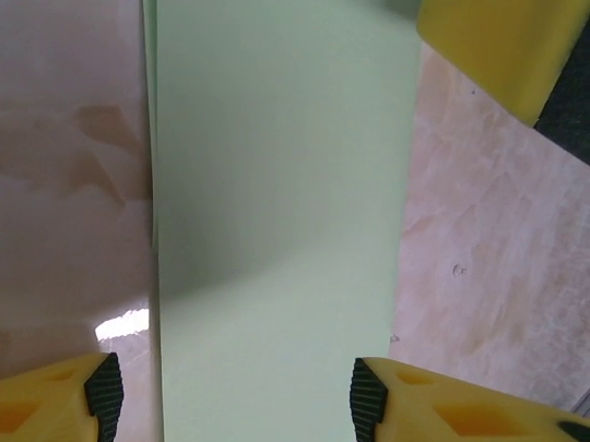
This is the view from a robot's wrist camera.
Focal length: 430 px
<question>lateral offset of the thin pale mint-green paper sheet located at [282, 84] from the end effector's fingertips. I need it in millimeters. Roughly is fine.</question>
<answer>Right by 11 mm</answer>
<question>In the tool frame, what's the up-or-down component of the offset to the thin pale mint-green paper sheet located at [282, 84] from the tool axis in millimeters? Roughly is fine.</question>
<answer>Up by 55 mm</answer>
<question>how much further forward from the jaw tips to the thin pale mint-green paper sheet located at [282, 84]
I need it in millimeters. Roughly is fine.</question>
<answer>About 45 mm</answer>
